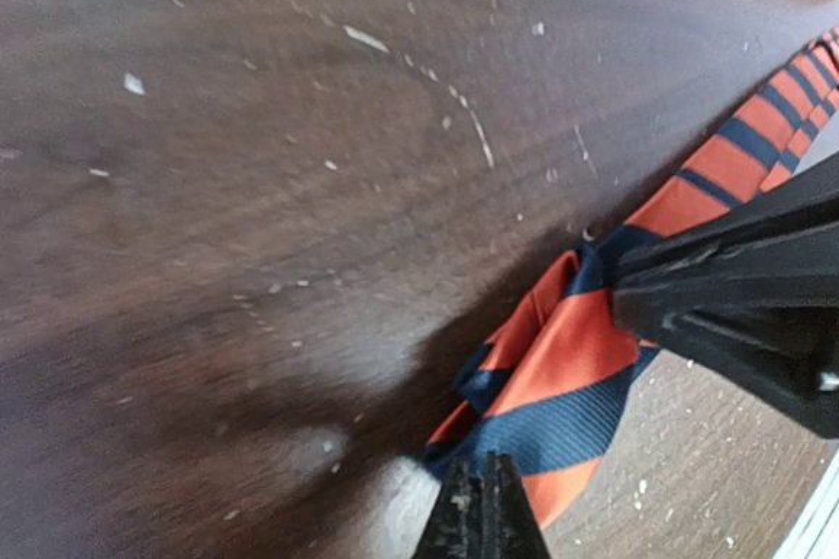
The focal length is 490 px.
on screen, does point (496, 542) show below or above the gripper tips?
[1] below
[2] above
1
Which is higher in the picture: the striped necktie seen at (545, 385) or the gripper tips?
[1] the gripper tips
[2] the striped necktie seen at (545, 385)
2
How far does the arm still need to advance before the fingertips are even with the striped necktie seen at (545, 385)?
1.9 cm
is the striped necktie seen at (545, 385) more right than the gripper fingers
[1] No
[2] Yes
2
